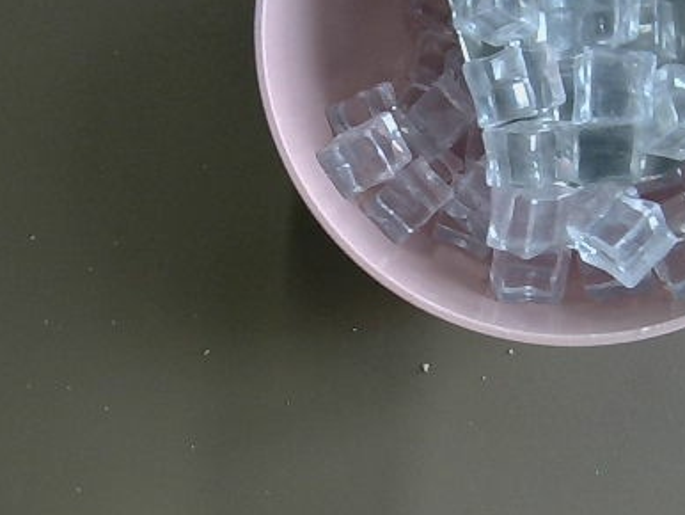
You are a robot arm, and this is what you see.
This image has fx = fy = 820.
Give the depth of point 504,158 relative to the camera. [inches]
Approximately 10.7in.

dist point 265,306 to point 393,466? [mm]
My estimate is 91mm.

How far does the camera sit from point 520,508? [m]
Its depth is about 0.350m.

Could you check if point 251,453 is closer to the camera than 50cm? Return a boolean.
true

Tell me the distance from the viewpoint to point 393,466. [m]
0.360m, roughly.

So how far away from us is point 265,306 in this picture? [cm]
Close to 37.1cm.

